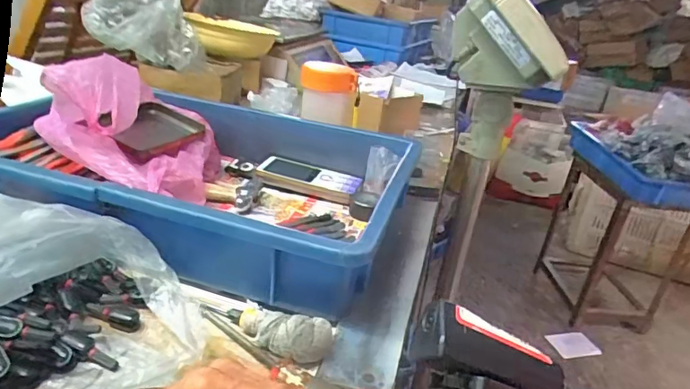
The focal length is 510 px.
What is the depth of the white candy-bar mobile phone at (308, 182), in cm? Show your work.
Edges: (257, 166), (355, 192)
Physical size parallel to the image plane ≈ 12.1 cm
Size in the image = √((355 − 257)² + (192 − 166)²) = 101 px
Depth = focal length × physical size ÷ size in the image = 510 × 12.1 ÷ 101 = 61.1 cm
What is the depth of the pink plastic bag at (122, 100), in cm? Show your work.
Edges: (40, 78), (219, 175)
Physical size parallel to the image plane ≈ 21.4 cm
Size in the image = √((219 − 40)² + (175 − 78)²) = 204 px
Depth = focal length × physical size ÷ size in the image = 510 × 21.4 ÷ 204 = 53.5 cm
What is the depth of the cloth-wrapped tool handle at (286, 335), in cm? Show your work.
Edges: (238, 325), (334, 339)
Physical size parallel to the image plane ≈ 6.8 cm
Size in the image = √((334 − 238)² + (339 − 325)²) = 97 px
Depth = focal length × physical size ÷ size in the image = 510 × 6.8 ÷ 97 = 35.8 cm
